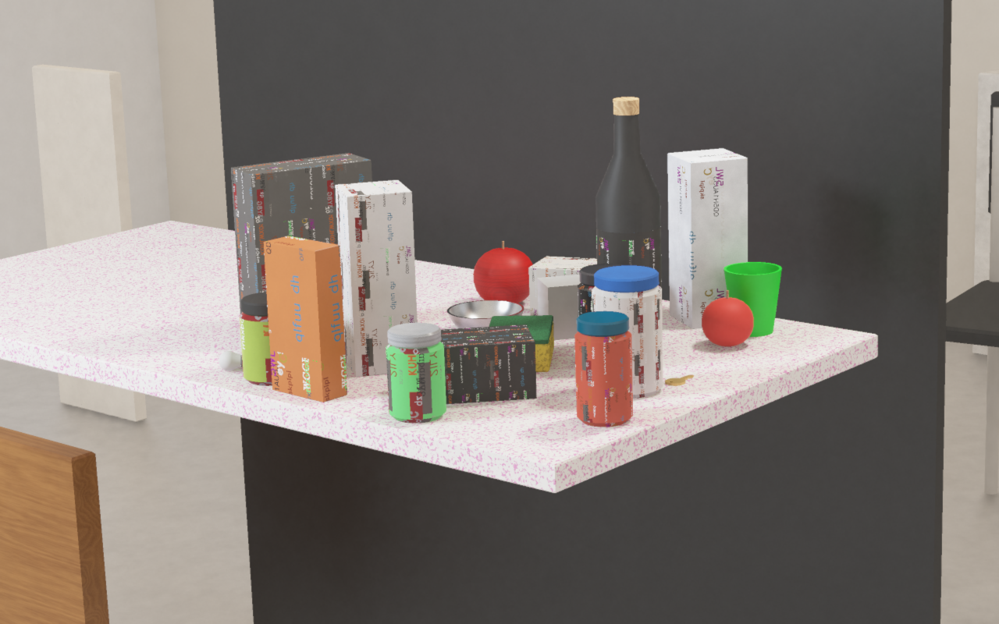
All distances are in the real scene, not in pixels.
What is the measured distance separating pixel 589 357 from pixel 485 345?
0.155 metres

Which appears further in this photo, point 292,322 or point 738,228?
point 738,228

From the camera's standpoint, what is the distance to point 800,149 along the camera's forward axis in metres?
2.768

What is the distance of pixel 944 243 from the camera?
8.768 ft

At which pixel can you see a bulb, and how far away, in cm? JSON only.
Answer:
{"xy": [230, 360], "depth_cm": 251.7}

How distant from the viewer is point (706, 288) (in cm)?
264.0

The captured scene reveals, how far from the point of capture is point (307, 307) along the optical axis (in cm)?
237.3

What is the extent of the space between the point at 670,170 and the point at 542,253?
462 millimetres

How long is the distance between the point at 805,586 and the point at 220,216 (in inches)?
176.03

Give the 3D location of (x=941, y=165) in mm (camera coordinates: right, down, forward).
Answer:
(543, -180, 2640)

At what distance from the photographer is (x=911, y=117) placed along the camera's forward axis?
2.652 meters

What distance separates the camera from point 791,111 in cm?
276.4

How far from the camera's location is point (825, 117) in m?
2.733

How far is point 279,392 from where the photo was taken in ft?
7.980

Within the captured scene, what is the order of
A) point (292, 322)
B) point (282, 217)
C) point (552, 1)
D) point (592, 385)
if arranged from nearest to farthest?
point (592, 385) → point (292, 322) → point (282, 217) → point (552, 1)

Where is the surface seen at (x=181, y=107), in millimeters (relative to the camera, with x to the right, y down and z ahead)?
(-1051, -677, 7102)

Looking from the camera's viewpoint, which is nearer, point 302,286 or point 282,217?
point 302,286

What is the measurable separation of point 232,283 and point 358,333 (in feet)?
1.784
